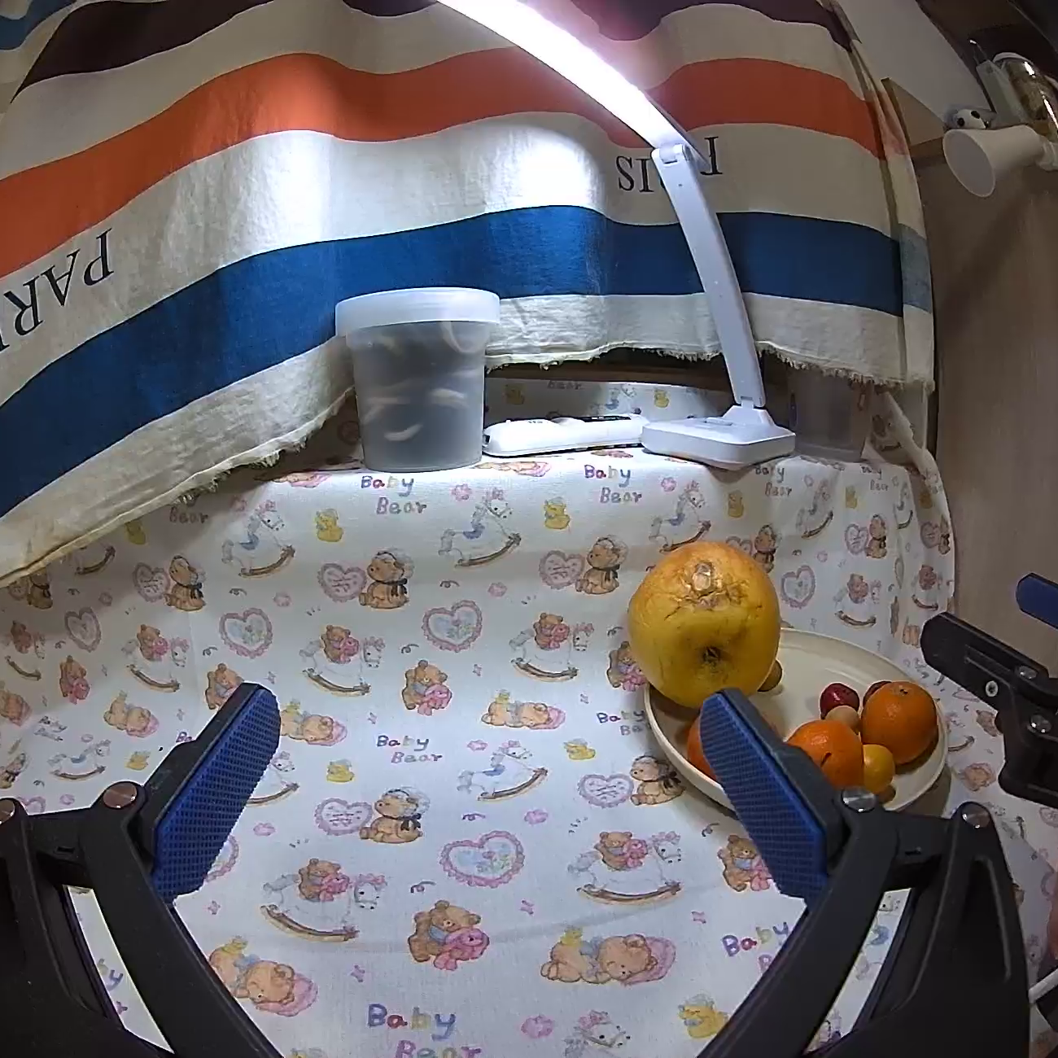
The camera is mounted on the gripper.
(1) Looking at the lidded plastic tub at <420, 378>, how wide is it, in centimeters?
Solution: Roughly 8.0 centimeters.
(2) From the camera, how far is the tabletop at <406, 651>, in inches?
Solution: It's about 11.9 inches away.
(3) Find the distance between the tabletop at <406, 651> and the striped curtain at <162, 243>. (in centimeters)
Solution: Best guess: 28.5 centimeters.
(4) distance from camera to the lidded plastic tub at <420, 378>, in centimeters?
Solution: Depth: 27.5 centimeters.
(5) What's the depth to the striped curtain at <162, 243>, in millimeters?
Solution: Approximately 194 millimeters.
